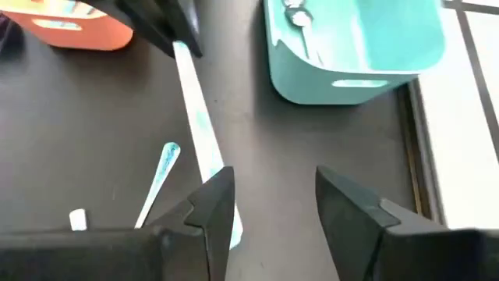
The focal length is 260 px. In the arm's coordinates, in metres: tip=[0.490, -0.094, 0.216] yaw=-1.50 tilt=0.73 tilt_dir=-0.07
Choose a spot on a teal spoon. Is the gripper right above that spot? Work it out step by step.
Teal spoon: at (160, 176)
Spot straight below the gripper: (236, 217)
Error right in the image ≈ -0.095 m
Error up in the image ≈ 0.048 m
Image right, in the arm's axes = (cos(yaw), sin(yaw)) = (cos(-1.50), sin(-1.50)) = (0.071, -0.997)
Image up, in the arm's axes = (-sin(yaw), cos(yaw)) = (0.997, 0.071)
Move = error right · image right + error up · image up = -0.095 · (0.071, -0.997) + 0.048 · (0.997, 0.071) = (0.041, 0.098) m
New position = tip + move = (0.490, -0.094) + (0.041, 0.098) = (0.531, 0.004) m
Length of the move = √(0.041² + 0.098²) = 0.106 m
Lined up (within 0.02 m)? 0.106 ≥ 0.02, so no
